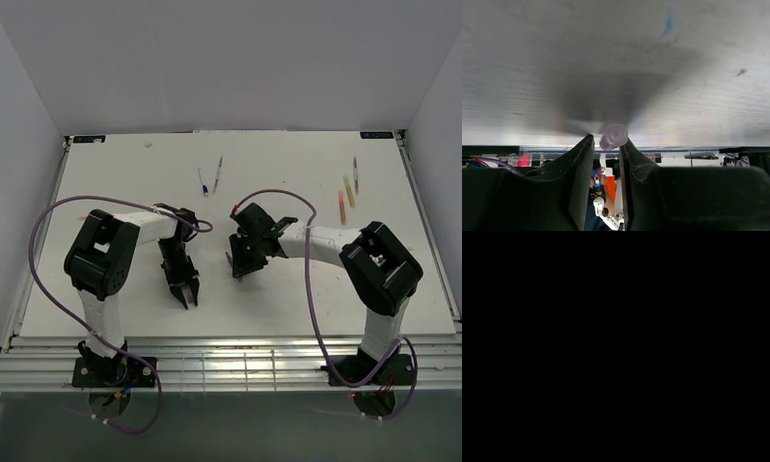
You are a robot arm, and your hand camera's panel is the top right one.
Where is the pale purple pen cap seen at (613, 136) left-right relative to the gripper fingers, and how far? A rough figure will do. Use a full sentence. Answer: Compared with the fingertips, the pale purple pen cap seen at (613, 136) sits off to the side by 6 millimeters right.
